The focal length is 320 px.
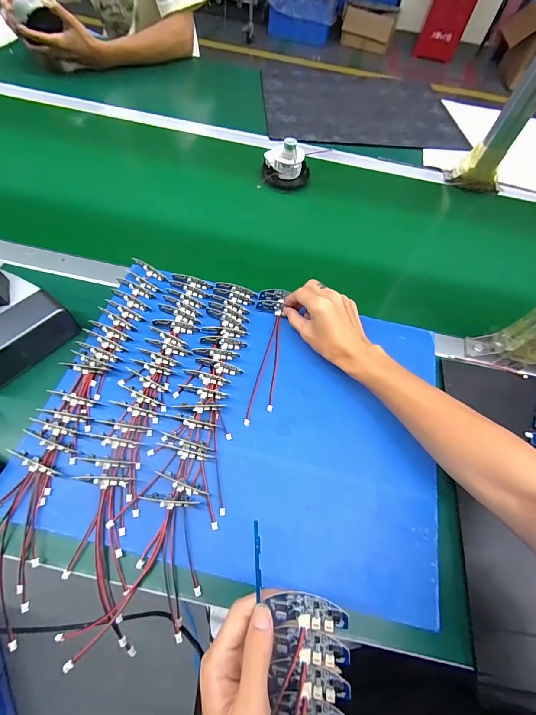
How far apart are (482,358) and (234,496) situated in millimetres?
402

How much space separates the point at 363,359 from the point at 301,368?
8.9 centimetres

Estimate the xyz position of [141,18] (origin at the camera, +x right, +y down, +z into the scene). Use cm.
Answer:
(-34.2, -91.8, 86.8)

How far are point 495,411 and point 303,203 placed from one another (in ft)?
2.09

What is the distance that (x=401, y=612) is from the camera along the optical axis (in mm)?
317

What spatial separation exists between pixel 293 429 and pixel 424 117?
2.890ft

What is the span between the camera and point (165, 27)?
2.658ft

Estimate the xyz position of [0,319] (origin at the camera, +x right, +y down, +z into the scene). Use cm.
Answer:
(-33.1, -4.7, 39.6)

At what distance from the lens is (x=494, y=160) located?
0.62m

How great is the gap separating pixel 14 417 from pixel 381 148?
866mm

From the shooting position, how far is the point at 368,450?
1.278 feet

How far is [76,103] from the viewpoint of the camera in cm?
86.6

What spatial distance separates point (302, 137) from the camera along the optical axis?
73.5cm

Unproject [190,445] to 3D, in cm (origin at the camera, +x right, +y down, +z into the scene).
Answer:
(-8.9, 10.1, 36.7)

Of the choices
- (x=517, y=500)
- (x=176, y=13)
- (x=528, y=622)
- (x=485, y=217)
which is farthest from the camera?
(x=176, y=13)

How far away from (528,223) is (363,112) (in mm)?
472

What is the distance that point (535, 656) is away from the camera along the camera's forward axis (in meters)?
0.30

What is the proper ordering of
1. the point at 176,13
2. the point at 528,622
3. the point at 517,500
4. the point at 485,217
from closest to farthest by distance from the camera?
the point at 517,500, the point at 528,622, the point at 485,217, the point at 176,13

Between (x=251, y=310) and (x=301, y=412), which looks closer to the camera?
(x=301, y=412)

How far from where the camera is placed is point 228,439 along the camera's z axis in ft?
1.26

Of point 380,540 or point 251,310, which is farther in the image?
point 251,310

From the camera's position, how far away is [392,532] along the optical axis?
35.4 cm

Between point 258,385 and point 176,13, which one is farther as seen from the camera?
point 176,13
